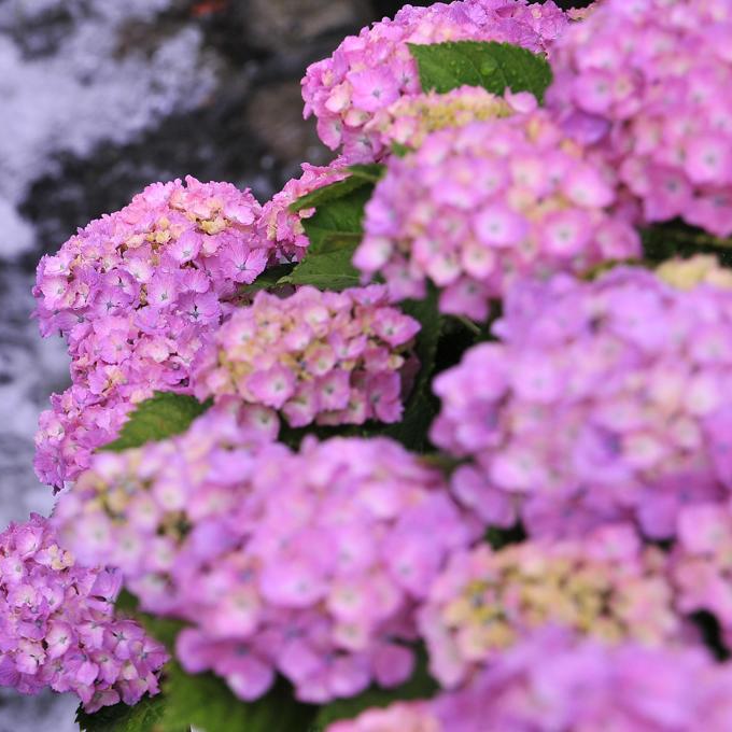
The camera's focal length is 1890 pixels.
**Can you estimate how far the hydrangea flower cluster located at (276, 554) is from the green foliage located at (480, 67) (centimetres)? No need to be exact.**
approx. 50 centimetres

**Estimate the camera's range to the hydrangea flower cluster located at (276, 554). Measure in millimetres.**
approx. 1104 millimetres

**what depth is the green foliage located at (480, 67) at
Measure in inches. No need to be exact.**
approx. 56 inches

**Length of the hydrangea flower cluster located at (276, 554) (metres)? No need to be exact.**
approx. 0.23 metres

